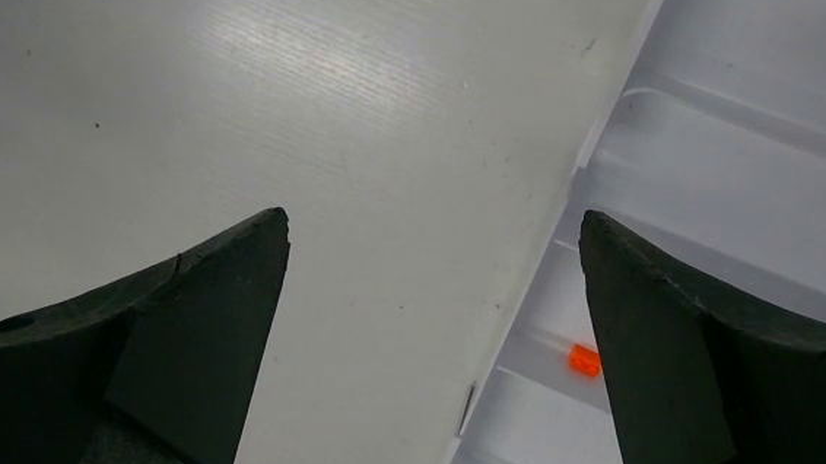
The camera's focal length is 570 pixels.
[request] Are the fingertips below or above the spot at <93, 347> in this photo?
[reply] above
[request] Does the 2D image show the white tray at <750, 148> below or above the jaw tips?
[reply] above
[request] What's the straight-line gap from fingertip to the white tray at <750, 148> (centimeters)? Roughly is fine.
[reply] 18 cm
